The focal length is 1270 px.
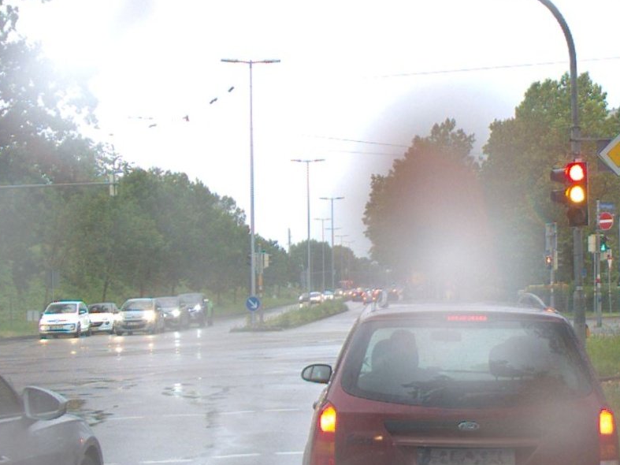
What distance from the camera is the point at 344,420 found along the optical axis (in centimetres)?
670

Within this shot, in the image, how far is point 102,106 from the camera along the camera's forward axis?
6635cm

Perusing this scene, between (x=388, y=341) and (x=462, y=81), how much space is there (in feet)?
36.4

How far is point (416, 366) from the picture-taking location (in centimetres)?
613

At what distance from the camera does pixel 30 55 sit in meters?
65.3

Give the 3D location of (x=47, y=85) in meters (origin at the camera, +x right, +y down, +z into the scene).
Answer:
(-13.07, -6.96, 65.41)

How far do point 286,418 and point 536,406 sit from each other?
3.93 ft

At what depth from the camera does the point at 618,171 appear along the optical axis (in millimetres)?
16526

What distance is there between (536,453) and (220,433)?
1.51m

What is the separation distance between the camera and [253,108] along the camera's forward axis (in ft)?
168

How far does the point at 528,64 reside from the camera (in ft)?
54.3

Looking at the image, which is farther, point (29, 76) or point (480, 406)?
point (29, 76)

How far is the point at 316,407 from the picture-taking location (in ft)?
20.1

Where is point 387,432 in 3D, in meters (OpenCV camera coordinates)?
(0.37, 0.91, 6.07)

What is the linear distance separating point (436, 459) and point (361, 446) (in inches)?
14.3

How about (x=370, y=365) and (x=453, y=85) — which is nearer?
(x=370, y=365)

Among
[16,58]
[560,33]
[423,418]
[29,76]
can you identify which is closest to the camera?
[423,418]

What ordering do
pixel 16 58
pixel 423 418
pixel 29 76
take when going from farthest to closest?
pixel 29 76 > pixel 16 58 > pixel 423 418

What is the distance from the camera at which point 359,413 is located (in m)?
6.09

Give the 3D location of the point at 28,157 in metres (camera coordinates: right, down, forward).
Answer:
(-13.13, -3.34, 61.35)

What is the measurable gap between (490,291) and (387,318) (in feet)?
1.70

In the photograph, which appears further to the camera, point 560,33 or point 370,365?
point 560,33

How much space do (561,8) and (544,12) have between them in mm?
317
